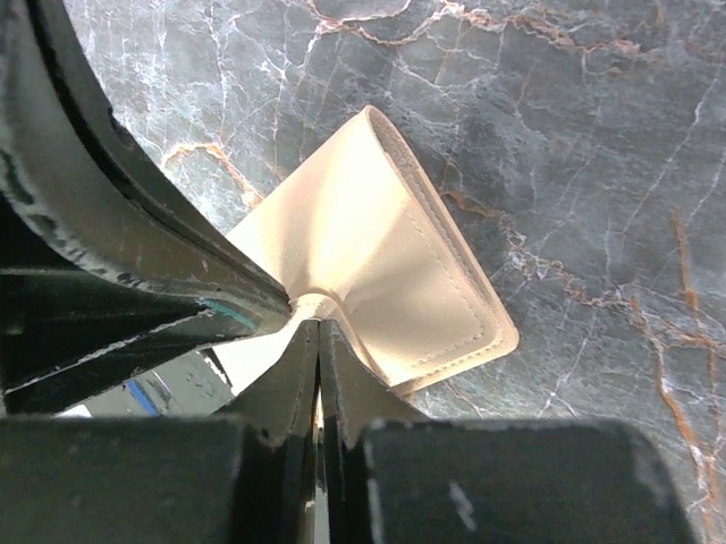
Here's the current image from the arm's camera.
I'd like to know how much farther the spot at pixel (247, 35) is than the spot at pixel (501, 285) from where the camera is.
1. 14 mm 2. 28 mm
-> 2
What is the depth separation between the spot at pixel (692, 39) and the spot at pixel (279, 102), the farther of the two?
1. 59 mm 2. 103 mm
-> 1
How far is the spot at pixel (143, 86) from where the picture was taken?
1. 203 mm 2. 394 mm
-> 1
what is distance between the spot at pixel (91, 221) and the spot at pixel (279, 102)
1. 444 mm 2. 887 mm 3. 111 mm 4. 222 mm
-> 3
